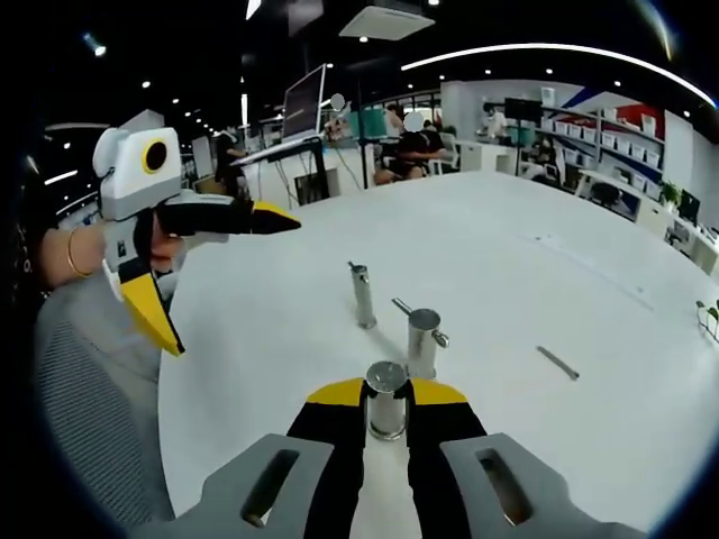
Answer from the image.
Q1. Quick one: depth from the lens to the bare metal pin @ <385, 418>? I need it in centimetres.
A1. 11.8 cm

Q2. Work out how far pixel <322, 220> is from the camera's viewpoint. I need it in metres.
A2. 0.474 m

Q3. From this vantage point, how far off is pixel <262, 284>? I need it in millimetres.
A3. 296 mm

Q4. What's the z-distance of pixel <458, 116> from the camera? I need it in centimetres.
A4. 408.2 cm

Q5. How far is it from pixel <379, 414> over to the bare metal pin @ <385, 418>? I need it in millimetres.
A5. 6 mm

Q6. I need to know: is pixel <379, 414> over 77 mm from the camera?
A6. yep

